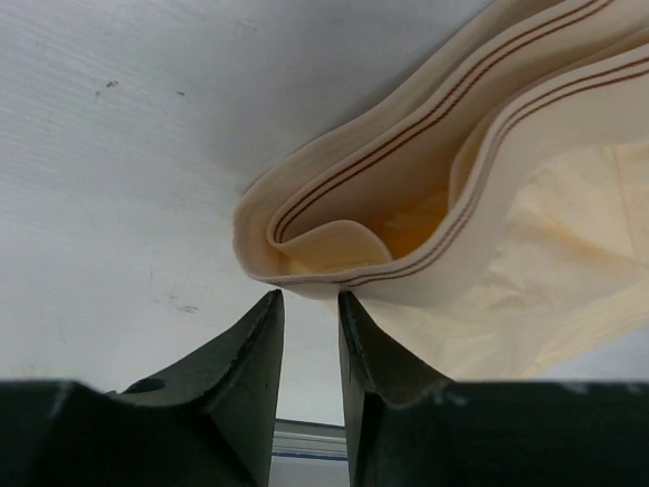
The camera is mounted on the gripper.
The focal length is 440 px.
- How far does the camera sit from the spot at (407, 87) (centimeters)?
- 13.0 centimeters
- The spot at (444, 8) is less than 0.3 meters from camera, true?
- yes
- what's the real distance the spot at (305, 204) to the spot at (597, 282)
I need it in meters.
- 0.143 meters
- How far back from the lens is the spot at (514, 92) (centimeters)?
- 12.9 centimeters
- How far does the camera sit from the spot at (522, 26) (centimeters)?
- 11.5 centimeters
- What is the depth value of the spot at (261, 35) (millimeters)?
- 117 millimeters
